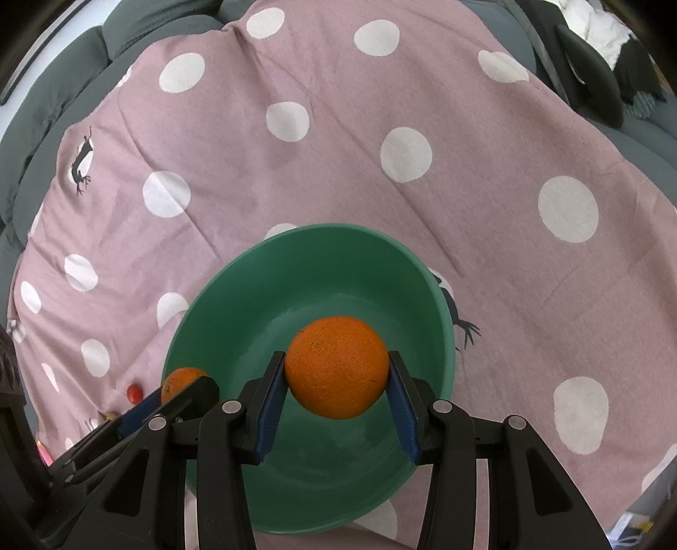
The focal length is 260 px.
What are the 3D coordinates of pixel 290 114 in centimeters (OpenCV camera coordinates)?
(-6.6, -24.9, 30.6)

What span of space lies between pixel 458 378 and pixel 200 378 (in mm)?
183

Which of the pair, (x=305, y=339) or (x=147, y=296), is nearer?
(x=305, y=339)

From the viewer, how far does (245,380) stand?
222 mm

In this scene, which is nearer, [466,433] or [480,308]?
[466,433]

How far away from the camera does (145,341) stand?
0.33 meters

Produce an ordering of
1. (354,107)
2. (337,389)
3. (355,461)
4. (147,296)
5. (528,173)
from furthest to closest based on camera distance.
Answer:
(147,296) > (354,107) > (528,173) > (355,461) > (337,389)

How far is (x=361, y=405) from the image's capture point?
94mm

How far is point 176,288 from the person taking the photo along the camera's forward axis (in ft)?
1.13

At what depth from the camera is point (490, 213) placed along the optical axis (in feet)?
0.73

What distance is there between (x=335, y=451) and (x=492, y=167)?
0.982 feet

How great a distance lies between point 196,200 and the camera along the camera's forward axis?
0.30 metres

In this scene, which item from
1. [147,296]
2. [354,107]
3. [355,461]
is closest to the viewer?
[355,461]

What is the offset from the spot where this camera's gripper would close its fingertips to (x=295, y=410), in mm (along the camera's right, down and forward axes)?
(-35, 62, 67)

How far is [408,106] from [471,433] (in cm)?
32.3

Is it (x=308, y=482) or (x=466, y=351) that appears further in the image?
(x=466, y=351)

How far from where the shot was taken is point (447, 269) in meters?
0.24

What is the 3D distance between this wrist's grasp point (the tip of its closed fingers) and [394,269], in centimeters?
7.2

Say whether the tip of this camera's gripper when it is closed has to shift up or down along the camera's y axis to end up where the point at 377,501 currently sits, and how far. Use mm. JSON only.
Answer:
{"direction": "down", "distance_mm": 50}

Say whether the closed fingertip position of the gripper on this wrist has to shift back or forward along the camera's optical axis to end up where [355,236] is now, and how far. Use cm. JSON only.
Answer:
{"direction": "forward", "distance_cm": 5.1}

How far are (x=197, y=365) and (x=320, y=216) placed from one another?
23.2 centimetres

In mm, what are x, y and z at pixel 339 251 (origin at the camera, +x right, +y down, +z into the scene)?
(2, -30, 200)

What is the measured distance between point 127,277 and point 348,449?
1.226 feet

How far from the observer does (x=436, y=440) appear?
0.07m

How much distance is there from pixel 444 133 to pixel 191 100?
1.035 ft

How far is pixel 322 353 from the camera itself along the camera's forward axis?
9.7cm

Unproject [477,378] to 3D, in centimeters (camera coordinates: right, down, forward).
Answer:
(11.0, 7.0, 17.7)
